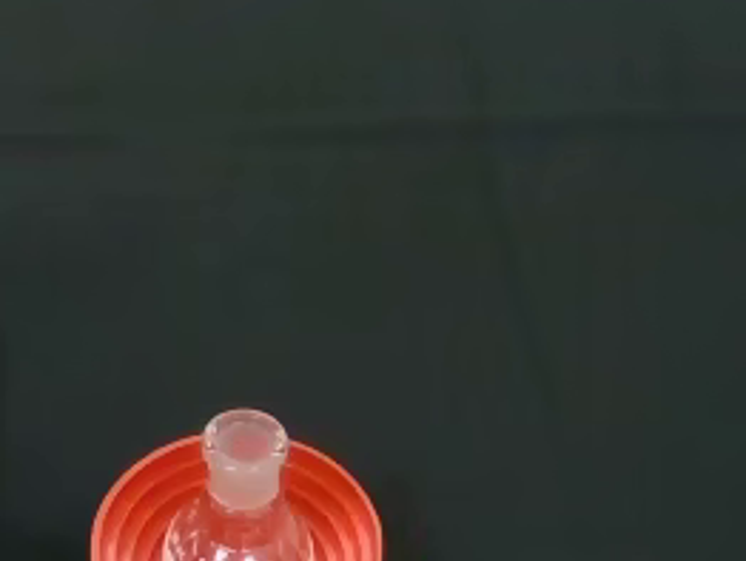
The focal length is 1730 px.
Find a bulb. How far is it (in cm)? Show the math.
Position in the image: (240, 551)
Opposite edges: (172, 521), (300, 521)
Size in the image = 300 - 172 = 128 px
Real size ≈ 4.1 cm
Depth = focal length · real size / size in the image = 1730 · 4.1 / 128 = 55.4 cm
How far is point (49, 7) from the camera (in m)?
0.876
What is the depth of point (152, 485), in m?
0.577
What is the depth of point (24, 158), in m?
0.783
